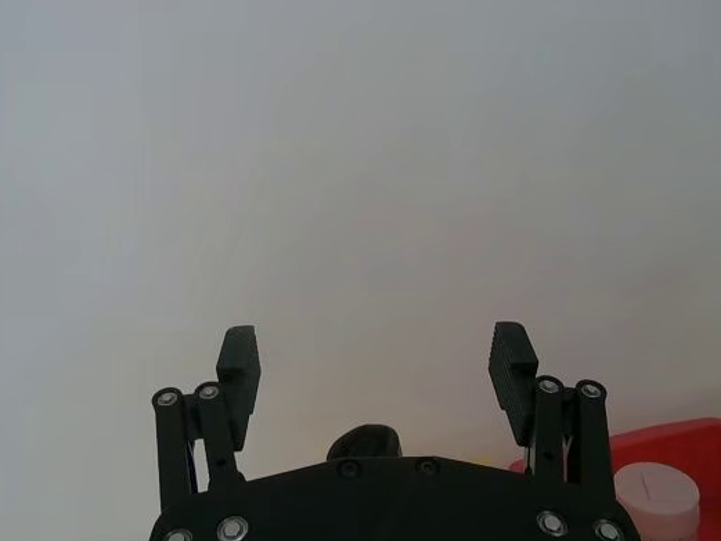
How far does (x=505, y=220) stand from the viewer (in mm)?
437

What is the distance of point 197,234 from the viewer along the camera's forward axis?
41.7 centimetres

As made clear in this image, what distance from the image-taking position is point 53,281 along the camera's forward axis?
16.35 inches

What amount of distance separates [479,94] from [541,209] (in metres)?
0.103

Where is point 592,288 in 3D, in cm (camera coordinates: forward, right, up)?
(46.0, 19.7, -1.5)

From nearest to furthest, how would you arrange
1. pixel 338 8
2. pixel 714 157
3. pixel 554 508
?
pixel 554 508 → pixel 338 8 → pixel 714 157

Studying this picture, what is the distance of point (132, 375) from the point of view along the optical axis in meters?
0.442

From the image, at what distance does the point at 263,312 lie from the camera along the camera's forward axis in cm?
43.8

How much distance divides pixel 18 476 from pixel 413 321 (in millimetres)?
365

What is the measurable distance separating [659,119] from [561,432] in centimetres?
37.9

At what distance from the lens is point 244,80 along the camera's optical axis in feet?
1.282

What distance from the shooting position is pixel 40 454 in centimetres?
45.4

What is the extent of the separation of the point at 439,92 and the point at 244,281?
205 millimetres

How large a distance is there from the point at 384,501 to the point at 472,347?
14.70 inches

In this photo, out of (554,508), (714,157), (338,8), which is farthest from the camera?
(714,157)

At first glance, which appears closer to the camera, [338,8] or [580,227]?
[338,8]

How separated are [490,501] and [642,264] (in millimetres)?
419

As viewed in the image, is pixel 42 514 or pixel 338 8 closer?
pixel 338 8

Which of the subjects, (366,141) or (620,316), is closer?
(366,141)

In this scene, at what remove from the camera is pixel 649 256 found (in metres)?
0.458

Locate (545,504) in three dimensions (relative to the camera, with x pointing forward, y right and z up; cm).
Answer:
(10.1, 3.5, -4.5)

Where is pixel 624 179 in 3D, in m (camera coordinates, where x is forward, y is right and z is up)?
(0.438, 0.211, 0.073)

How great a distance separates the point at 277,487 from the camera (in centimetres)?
10.5
